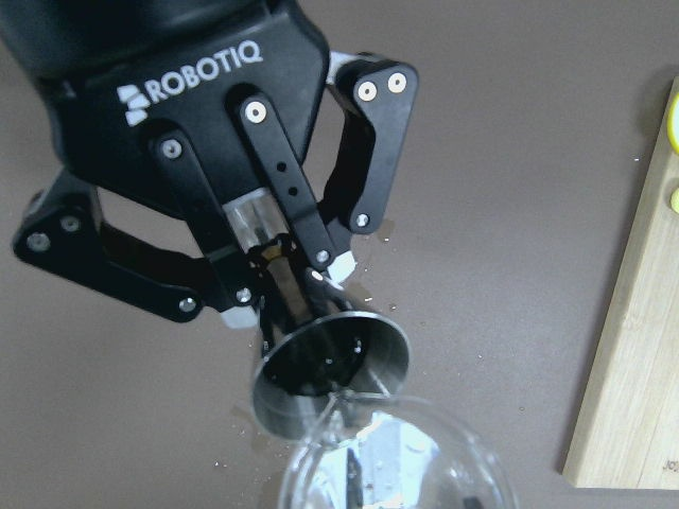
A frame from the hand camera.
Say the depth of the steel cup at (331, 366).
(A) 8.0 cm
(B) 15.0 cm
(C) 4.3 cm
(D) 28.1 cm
B
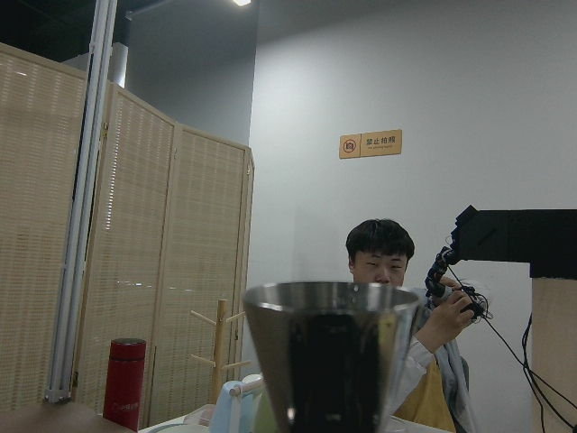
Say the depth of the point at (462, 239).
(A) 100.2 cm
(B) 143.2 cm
A
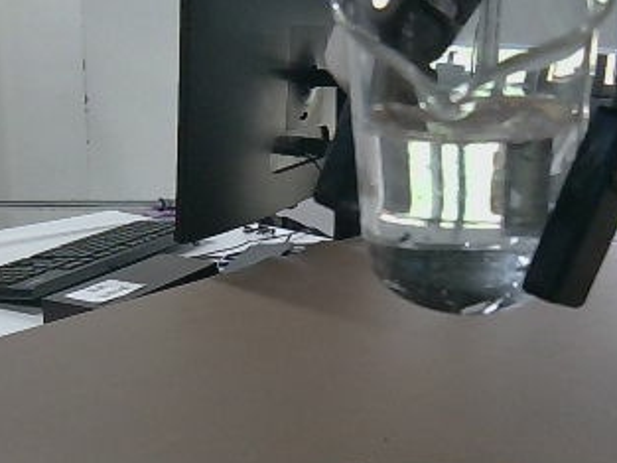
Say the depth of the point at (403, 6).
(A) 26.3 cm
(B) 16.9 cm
B
